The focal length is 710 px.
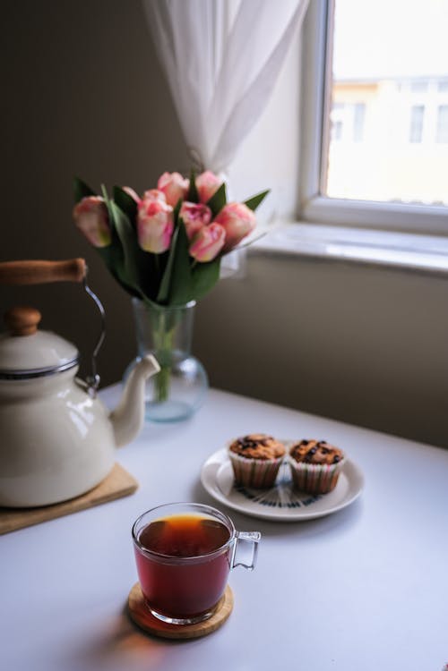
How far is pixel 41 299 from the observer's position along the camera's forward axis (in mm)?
1969

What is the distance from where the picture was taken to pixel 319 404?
1421 mm

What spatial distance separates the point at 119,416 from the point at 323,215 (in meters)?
0.77

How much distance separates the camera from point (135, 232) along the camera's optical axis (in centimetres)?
109

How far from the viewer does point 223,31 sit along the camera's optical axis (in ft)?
4.09

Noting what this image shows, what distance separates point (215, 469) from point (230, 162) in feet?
1.98

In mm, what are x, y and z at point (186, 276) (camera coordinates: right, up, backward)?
(-56, 90, -1083)

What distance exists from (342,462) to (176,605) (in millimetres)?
324

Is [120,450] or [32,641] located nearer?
[32,641]

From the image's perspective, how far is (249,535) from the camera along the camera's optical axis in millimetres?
738

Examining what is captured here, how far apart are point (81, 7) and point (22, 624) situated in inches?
53.0

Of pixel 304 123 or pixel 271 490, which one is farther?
pixel 304 123

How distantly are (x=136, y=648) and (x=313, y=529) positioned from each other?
0.91 feet

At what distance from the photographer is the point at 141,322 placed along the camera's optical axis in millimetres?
1170

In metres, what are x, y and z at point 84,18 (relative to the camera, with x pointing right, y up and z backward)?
(-0.31, 0.71, -1.59)

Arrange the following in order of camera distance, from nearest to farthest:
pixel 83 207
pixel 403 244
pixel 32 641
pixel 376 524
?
pixel 32 641 → pixel 376 524 → pixel 83 207 → pixel 403 244

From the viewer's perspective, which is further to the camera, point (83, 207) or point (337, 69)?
point (337, 69)

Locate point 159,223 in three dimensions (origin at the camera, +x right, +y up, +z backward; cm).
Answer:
(-9, 16, -103)

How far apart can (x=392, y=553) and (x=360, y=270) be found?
1.95 ft

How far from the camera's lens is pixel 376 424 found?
1.35 metres

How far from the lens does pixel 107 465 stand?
935 millimetres

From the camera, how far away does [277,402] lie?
149 cm

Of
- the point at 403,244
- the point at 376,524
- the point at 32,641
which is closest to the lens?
the point at 32,641
